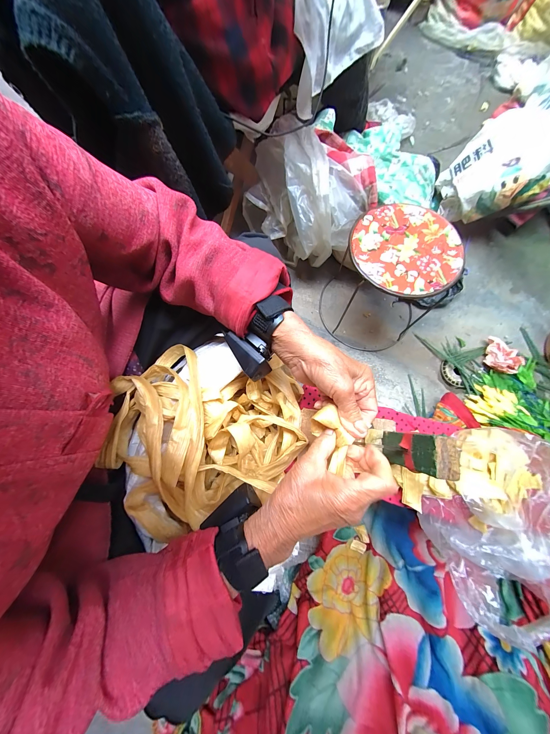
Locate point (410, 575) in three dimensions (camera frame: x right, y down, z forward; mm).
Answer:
(247, 379, 427)

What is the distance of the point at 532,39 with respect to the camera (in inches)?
37.41

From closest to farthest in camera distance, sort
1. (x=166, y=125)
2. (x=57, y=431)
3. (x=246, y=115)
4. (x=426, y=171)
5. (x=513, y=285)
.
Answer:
(x=57, y=431), (x=166, y=125), (x=246, y=115), (x=426, y=171), (x=513, y=285)

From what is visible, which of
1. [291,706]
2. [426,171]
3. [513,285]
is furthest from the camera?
[513,285]

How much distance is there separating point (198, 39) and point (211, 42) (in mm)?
53

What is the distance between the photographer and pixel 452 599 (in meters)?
0.417

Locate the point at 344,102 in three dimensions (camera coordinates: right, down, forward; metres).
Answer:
(0.228, -0.867, 0.769)

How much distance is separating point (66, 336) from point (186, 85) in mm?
537

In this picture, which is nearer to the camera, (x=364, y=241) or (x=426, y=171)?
(x=364, y=241)

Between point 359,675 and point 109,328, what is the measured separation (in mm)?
686

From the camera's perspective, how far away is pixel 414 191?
73.2cm

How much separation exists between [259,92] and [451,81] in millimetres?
1165

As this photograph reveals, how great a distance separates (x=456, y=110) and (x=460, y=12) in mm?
348

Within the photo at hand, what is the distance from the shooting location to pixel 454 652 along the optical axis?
1.290 ft

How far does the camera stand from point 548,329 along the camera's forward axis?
824 mm

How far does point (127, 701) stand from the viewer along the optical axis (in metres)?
0.181

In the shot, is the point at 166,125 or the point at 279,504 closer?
the point at 279,504

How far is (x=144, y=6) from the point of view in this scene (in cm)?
33.0

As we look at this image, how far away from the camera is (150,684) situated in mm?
186

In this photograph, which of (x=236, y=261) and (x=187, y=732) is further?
(x=187, y=732)

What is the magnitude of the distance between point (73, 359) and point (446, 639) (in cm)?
68.8

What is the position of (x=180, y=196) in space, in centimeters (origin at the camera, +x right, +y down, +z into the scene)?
(-10.5, -18.9, 26.0)

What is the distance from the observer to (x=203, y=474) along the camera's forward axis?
306mm
